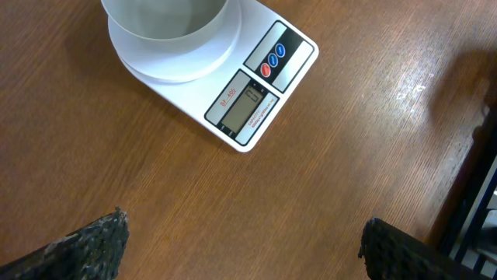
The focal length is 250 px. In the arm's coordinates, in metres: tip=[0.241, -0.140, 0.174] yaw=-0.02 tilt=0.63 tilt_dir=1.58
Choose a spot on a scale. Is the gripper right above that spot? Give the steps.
Scale: at (228, 81)
Where the gripper would land: (251, 199)
Offset right in the image ≈ -0.027 m
Offset up in the image ≈ 0.128 m
Image right, in the arm's axes = (cos(yaw), sin(yaw)) = (cos(-0.02), sin(-0.02)) = (1.000, -0.020)
Image up, in the arm's axes = (-sin(yaw), cos(yaw)) = (0.020, 1.000)
Move = offset right · image right + offset up · image up = -0.027 · (1.000, -0.020) + 0.128 · (0.020, 1.000) = (-0.024, 0.129) m
Goal = tip + move = (0.241, -0.140) + (-0.024, 0.129) = (0.217, -0.011) m
Length of the move = √((-0.024)² + 0.129²) = 0.131 m
Lined up (within 0.02 m)? 0.131 ≥ 0.02, so no
